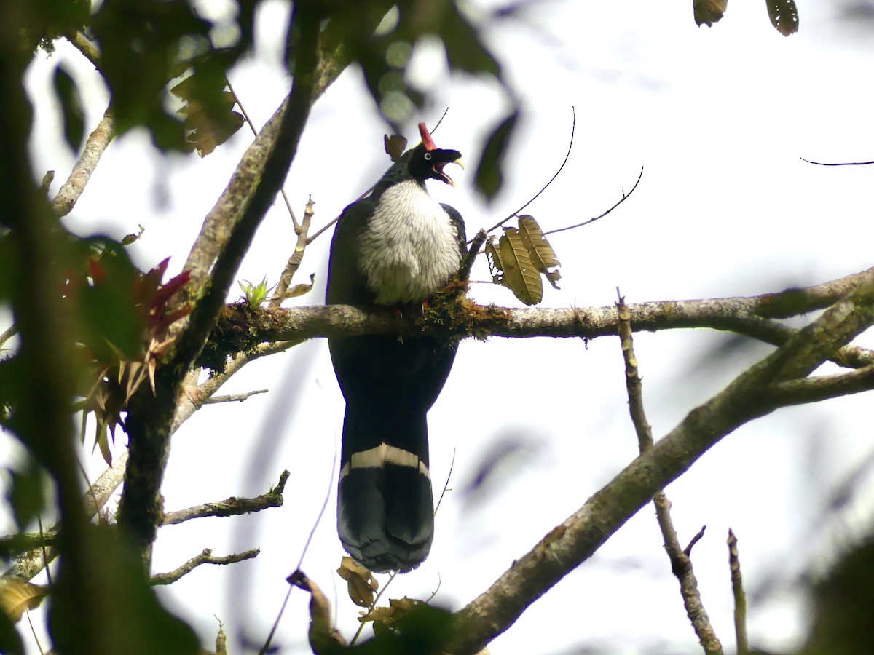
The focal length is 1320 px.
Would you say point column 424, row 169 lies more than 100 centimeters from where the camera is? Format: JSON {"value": true}
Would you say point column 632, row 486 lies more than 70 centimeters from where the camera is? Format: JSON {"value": true}
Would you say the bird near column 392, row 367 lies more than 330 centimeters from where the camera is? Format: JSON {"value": false}
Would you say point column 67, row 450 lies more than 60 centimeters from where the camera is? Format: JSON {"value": true}
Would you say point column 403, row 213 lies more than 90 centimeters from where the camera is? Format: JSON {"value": true}
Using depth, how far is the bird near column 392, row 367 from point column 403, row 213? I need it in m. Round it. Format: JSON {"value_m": 0.27}
